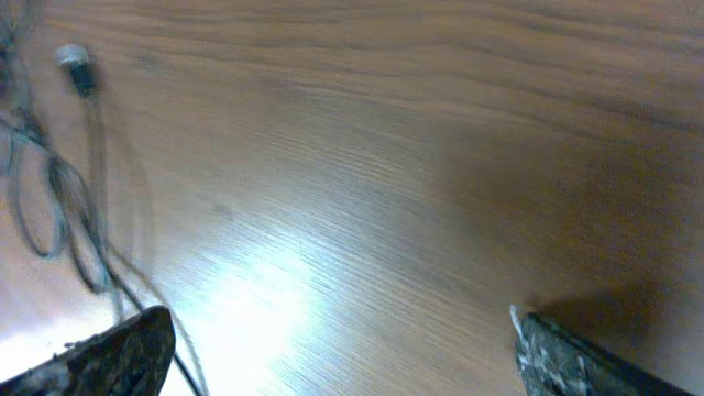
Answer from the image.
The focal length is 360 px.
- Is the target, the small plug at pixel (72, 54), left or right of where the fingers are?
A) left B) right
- A) left
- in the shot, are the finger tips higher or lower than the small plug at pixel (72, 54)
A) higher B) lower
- B) lower
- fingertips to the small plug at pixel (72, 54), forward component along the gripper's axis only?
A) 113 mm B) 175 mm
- B) 175 mm
